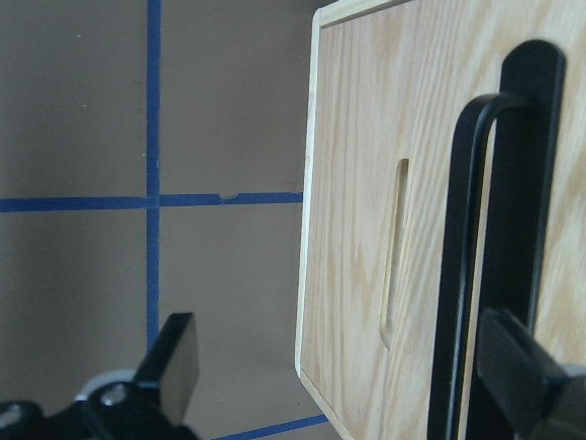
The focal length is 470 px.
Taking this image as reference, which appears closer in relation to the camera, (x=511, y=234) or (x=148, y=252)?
(x=511, y=234)

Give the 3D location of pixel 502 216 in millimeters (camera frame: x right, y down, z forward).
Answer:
(91, -1, 204)

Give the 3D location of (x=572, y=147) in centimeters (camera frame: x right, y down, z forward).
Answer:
(10.9, -2.8, 18.1)

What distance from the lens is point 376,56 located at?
0.306m

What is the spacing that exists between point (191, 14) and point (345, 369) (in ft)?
0.971

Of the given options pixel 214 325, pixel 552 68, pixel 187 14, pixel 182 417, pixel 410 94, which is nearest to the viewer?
pixel 182 417

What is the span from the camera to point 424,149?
0.258m

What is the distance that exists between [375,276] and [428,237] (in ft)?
0.230

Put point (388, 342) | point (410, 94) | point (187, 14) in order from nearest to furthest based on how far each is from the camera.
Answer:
point (410, 94)
point (388, 342)
point (187, 14)

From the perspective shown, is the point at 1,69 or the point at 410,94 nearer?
the point at 410,94

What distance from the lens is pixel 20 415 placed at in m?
0.096

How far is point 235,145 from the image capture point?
1.303 ft

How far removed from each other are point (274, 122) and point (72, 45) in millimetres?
162

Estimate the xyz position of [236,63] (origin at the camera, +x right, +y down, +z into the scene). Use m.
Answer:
(-0.045, -0.127, 0.381)

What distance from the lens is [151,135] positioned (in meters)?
0.371

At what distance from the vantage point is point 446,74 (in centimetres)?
24.1

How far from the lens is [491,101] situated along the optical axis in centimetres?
18.7

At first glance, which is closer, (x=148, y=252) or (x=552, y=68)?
(x=552, y=68)

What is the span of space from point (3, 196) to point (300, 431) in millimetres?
352

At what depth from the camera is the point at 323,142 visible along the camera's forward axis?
38.8cm

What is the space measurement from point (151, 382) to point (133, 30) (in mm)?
310

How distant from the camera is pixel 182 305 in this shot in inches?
16.29

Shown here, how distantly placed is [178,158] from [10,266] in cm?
14.7
